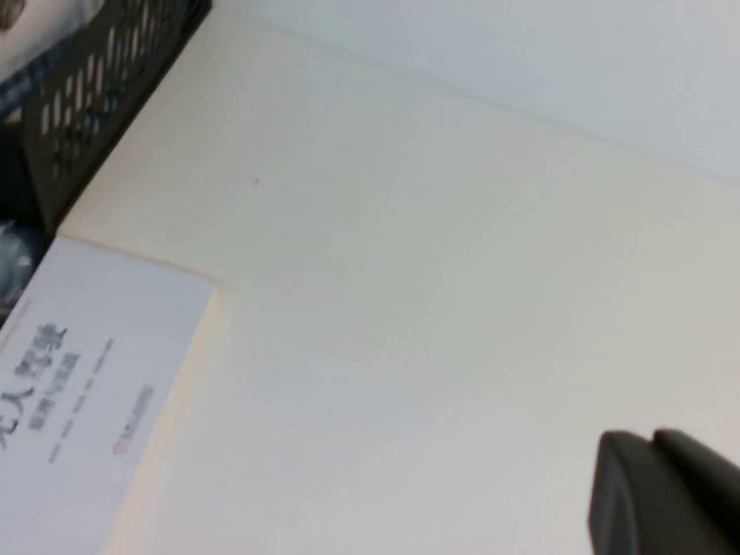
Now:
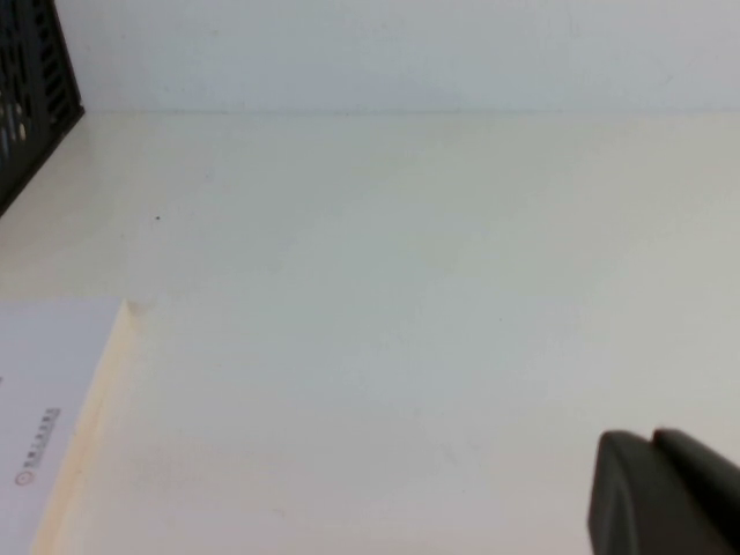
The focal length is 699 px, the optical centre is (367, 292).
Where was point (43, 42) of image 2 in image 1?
out of view
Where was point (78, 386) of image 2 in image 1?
[168, 369]
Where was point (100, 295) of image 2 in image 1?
[195, 268]
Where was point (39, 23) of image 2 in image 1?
out of view
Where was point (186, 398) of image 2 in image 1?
[249, 400]
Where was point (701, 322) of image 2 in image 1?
hidden
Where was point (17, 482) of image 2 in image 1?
[115, 451]
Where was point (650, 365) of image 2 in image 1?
hidden
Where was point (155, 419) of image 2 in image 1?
[223, 413]
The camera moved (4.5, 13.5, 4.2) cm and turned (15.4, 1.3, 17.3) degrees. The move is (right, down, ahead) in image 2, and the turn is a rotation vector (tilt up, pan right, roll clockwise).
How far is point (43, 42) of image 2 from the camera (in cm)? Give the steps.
In image 1: out of view, so can't triangulate
Depth ≈ 51.0 cm
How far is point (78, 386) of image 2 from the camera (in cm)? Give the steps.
In image 1: (168, 369)
Lens distortion: small
Corrected for the turn = (168, 369) rotated by (-15.4, -1.3, -17.3) degrees = (199, 634)
Shift in y = 634 − 386 = 248 px
Pixels from centre = 634 − 292 = 342 px
Depth = (focal length × move down − pixels from centre × move ahead) ÷ shift = (699 × 13.5 − 342 × 4.2) ÷ 248 = (9436.5 − 1436.4) ÷ 248 = 8000.1 ÷ 248 = 32.3 cm
